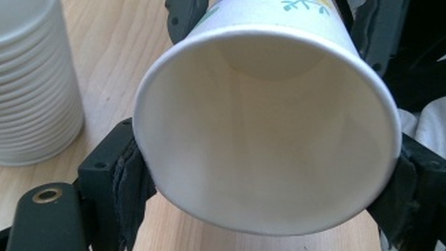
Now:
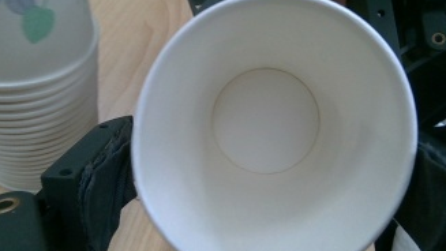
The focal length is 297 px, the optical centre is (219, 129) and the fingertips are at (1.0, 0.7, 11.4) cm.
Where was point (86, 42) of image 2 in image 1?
out of view
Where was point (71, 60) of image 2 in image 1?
[31, 14]
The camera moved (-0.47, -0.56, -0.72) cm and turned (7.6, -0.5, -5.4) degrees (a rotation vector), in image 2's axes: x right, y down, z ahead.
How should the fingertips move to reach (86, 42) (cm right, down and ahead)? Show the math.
Same point in image 1: out of view, so can't triangulate
Depth by eye ~ 13.4 cm
Right of the camera = (x - centre x) * depth / focal length = (86 - 219) * 13.4 / 297 = -6.0 cm
Down from the camera = (y - centre y) * depth / focal length = (42 - 129) * 13.4 / 297 = -3.9 cm
Offset = (right, down, depth) - fingertips = (-6.0, -3.9, 13.4) - (1.0, 0.7, 11.4) = (-7.0, -4.6, 2.0) cm
Would the fingertips close on that exact spot? no
